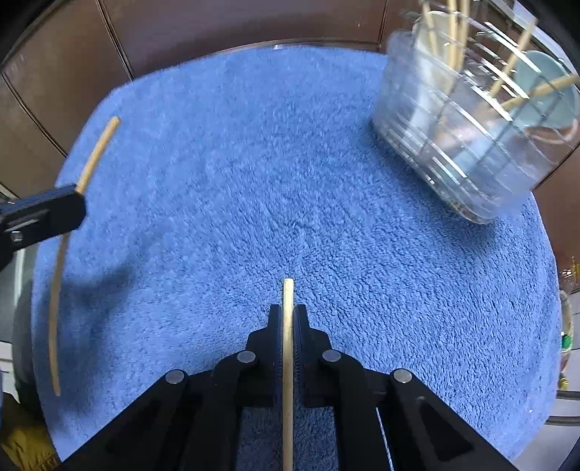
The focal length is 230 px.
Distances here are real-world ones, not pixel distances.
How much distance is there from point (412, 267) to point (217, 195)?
141mm

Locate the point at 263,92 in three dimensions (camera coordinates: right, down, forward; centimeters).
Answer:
(-2.8, -15.4, 21.1)

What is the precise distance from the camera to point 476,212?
0.12m

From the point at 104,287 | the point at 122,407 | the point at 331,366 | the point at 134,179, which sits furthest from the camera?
the point at 134,179

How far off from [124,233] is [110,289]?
4.4cm

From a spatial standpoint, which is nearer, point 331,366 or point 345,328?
point 331,366

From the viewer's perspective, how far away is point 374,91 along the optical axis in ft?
0.71

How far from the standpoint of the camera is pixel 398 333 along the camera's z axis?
0.386 ft

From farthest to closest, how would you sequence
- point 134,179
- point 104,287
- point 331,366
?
1. point 134,179
2. point 104,287
3. point 331,366

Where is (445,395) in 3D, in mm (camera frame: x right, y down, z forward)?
(105, 102, 98)

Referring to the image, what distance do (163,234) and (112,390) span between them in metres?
0.12

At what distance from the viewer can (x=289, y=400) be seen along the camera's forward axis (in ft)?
0.29

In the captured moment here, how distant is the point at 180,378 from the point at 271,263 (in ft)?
0.28

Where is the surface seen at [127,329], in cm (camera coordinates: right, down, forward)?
(-10.9, 6.1, 11.6)

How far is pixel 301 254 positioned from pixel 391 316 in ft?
0.22

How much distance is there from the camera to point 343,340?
0.384ft

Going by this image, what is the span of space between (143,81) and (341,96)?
12.11 inches

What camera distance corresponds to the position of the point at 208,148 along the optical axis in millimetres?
176

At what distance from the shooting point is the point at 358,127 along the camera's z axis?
0.19 metres

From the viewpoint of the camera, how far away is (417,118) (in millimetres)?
133

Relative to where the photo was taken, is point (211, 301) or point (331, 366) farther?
point (211, 301)

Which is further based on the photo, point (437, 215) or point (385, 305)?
point (437, 215)

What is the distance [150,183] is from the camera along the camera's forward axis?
0.16 m
